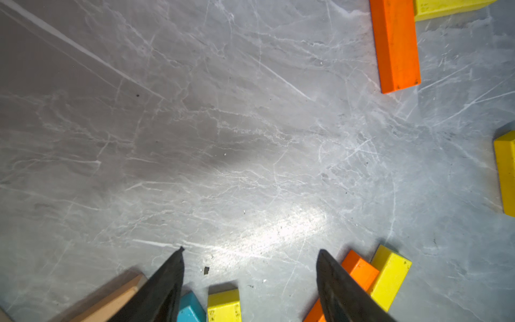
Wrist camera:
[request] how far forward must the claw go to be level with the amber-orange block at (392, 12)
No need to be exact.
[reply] around 126 millimeters
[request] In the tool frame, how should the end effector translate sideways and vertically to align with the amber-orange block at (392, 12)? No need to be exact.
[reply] 120 millimeters to the right, 122 millimeters up
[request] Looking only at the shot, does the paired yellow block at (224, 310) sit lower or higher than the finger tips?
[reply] lower
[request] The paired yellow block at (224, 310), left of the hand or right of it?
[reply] left
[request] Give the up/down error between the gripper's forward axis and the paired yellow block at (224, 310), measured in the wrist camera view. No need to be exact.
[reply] 95 millimeters down
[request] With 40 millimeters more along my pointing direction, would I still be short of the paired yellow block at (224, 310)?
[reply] nope
